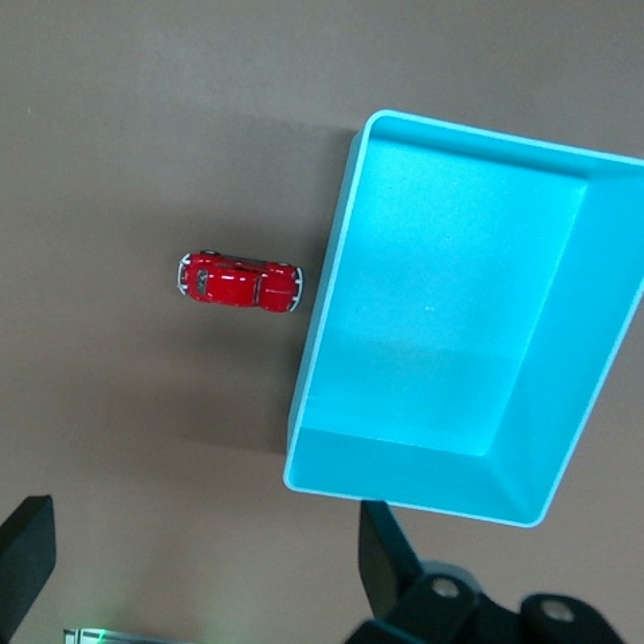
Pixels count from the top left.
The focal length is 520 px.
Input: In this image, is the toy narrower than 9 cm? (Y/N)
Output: Y.
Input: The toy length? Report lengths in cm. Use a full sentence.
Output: Based on the photo, the length of the toy is estimated at 11.5 cm.
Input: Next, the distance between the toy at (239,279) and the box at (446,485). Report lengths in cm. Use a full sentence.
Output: The straight-line distance between the toy and the box is 28.7 cm.
